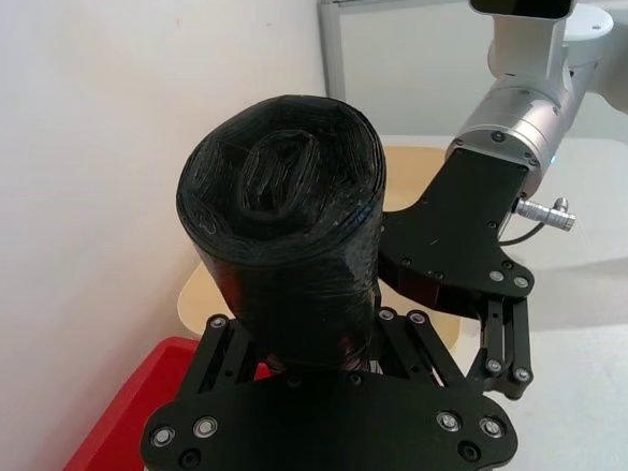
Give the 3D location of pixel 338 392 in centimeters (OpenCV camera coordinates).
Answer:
(0.7, 4.5, 12.3)

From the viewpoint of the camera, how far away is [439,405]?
0.121m

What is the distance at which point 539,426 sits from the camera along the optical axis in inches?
13.21

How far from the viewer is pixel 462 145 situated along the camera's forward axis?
24.3cm

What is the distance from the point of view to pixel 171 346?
34.7cm

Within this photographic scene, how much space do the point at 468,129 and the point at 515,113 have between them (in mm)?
26

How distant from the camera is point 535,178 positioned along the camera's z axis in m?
0.230

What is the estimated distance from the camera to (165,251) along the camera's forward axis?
1.338 ft

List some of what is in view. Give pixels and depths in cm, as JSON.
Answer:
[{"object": "roll", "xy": [282, 217], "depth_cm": 9.1}]

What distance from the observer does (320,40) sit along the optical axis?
2.585 ft

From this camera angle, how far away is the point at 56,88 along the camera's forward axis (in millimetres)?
266

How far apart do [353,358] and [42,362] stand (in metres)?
0.247

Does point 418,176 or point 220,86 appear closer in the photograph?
point 220,86

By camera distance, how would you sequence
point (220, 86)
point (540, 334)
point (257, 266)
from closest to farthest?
point (257, 266), point (540, 334), point (220, 86)

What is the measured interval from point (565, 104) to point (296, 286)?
231mm

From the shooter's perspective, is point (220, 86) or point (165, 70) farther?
point (220, 86)

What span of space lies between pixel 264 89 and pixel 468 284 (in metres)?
0.464

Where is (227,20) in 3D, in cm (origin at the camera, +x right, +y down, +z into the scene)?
(-9.5, -23.4, 45.1)
